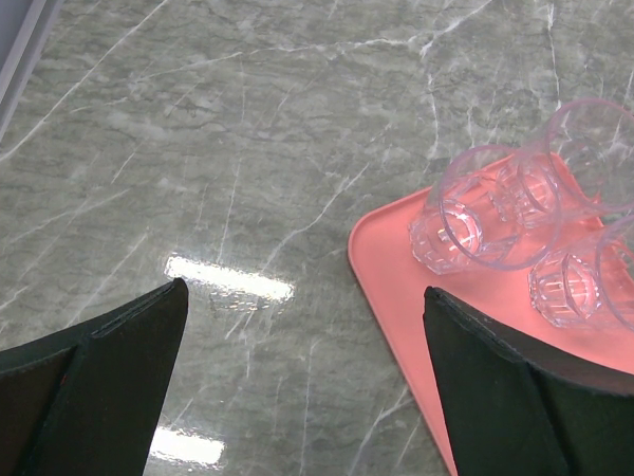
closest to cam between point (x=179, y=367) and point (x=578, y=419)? Point (x=578, y=419) is closer to the camera.
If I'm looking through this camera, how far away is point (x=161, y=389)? That's 5.0 inches.
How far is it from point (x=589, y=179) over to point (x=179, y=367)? I'd say 15.4 inches.
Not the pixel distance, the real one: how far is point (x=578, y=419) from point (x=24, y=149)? About 15.6 inches.
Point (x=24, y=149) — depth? It's about 13.0 inches away.
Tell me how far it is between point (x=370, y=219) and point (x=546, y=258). The distance is about 6.4 inches.
